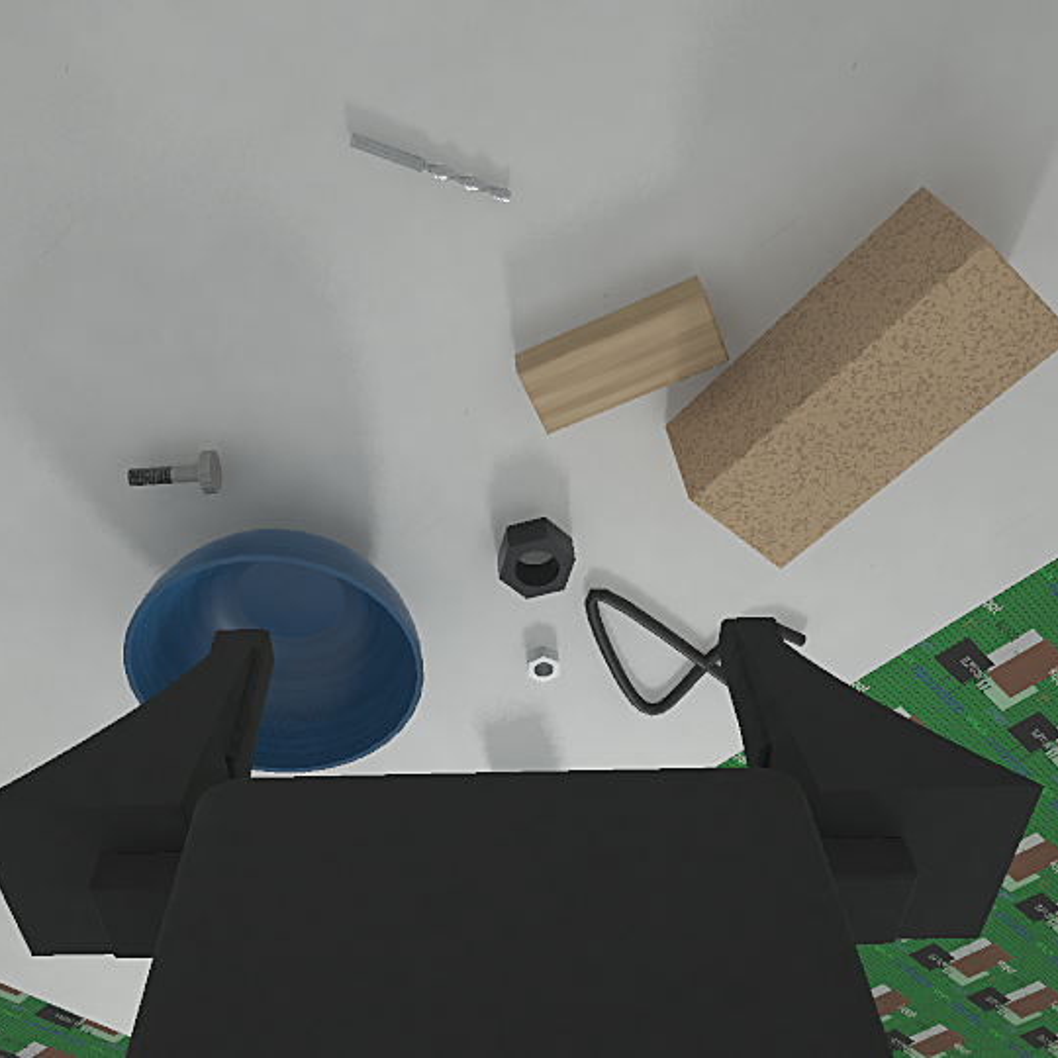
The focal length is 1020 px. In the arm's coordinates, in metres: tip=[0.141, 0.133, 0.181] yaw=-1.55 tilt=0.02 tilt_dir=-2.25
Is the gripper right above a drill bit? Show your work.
Drill bit: at (424, 165)
Going straight down, the gripper lands at: (471, 157)
Gap right in the image ~ -0.017 m
Gap up in the image ~ -0.001 m
Image right, in the arm's axes = (cos(yaw), sin(yaw)) = (cos(-1.55), sin(-1.55)) = (0.021, -1.000)
Image up, in the arm's axes = (-sin(yaw), cos(yaw)) = (1.000, 0.021)
Move = gap right * image right + gap up * image up = -0.017 * (0.021, -1.000) + (-0.001) * (1.000, 0.021) = (-0.001, 0.017) m
Goal = tip + move = (0.141, 0.133) + (-0.001, 0.017) = (0.140, 0.150) m
Distance to move = sqrt((-0.001)**2 + 0.017**2) = 0.017 m
Lined up (within 0.02 m)? 0.017 < 0.02, so yes
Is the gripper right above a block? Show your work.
Block: at (622, 355)
Going straight down, the gripper lands at: (471, 157)
Gap right in the image ~ 0.058 m
Gap up in the image ~ -0.074 m
Image right, in the arm's axes = (cos(yaw), sin(yaw)) = (cos(-1.55), sin(-1.55)) = (0.021, -1.000)
Image up, in the arm's axes = (-sin(yaw), cos(yaw)) = (1.000, 0.021)
Move = gap right * image right + gap up * image up = 0.058 * (0.021, -1.000) + (-0.074) * (1.000, 0.021) = (-0.073, -0.060) m
Goal = tip + move = (0.141, 0.133) + (-0.073, -0.060) = (0.068, 0.073) m
Distance to move = sqrt((-0.073)**2 + (-0.060)**2) = 0.094 m
Lined up (within 0.02 m)? 0.094 >= 0.02, so no
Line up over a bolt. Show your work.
Bolt: at (183, 473)
Going straight down, the gripper lands at: (471, 157)
Gap right in the image ~ -0.130 m
Gap up in the image ~ -0.125 m
Image right, in the arm's axes = (cos(yaw), sin(yaw)) = (cos(-1.55), sin(-1.55)) = (0.021, -1.000)
Image up, in the arm's axes = (-sin(yaw), cos(yaw)) = (1.000, 0.021)
Move = gap right * image right + gap up * image up = -0.130 * (0.021, -1.000) + (-0.125) * (1.000, 0.021) = (-0.128, 0.127) m
Goal = tip + move = (0.141, 0.133) + (-0.128, 0.127) = (0.013, 0.260) m
Distance to move = sqrt((-0.128)**2 + 0.127**2) = 0.180 m
Lined up to begin with (within 0.02 m)? 0.180 >= 0.02, so no
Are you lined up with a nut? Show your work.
Nut: at (543, 573)
Going straight down, the gripper lands at: (471, 157)
Gap right in the image ~ 0.028 m
Gap up in the image ~ -0.192 m
Image right, in the arm's axes = (cos(yaw), sin(yaw)) = (cos(-1.55), sin(-1.55)) = (0.021, -1.000)
Image up, in the arm's axes = (-sin(yaw), cos(yaw)) = (1.000, 0.021)
Move = gap right * image right + gap up * image up = 0.028 * (0.021, -1.000) + (-0.192) * (1.000, 0.021) = (-0.191, -0.032) m
Goal = tip + move = (0.141, 0.133) + (-0.191, -0.032) = (-0.050, 0.101) m
Distance to move = sqrt((-0.191)**2 + (-0.032)**2) = 0.194 m
Lined up (within 0.02 m)? 0.194 >= 0.02, so no
